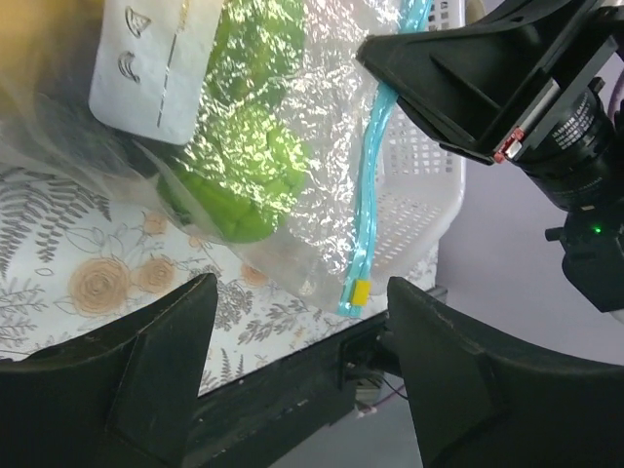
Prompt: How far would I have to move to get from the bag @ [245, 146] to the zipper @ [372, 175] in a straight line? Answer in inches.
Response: 3.0 in

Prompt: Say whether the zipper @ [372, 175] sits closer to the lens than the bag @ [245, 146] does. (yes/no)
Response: no

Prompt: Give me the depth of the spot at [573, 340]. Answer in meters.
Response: 0.666 m

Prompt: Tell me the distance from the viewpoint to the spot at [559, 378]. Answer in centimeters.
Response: 5.0 cm

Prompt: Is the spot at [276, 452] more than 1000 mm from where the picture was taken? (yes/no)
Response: no

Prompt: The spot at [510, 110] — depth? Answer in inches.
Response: 8.0 in

